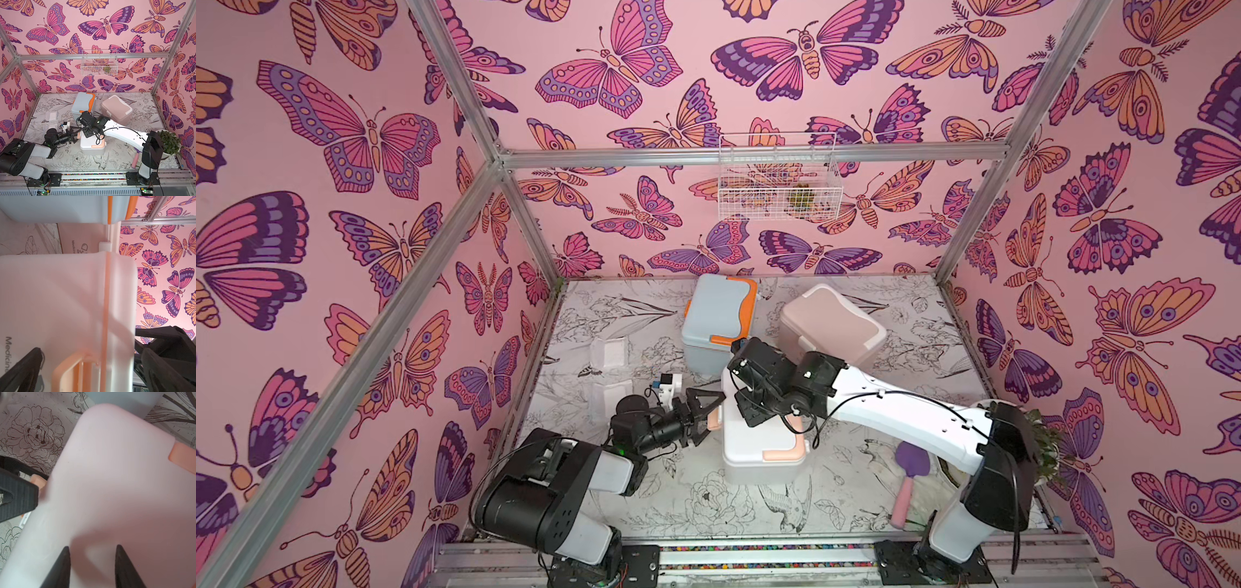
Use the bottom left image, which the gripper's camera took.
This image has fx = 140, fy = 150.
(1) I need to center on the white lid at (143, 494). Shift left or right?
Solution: Right
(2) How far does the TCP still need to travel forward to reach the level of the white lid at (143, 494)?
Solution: 0.7 inches
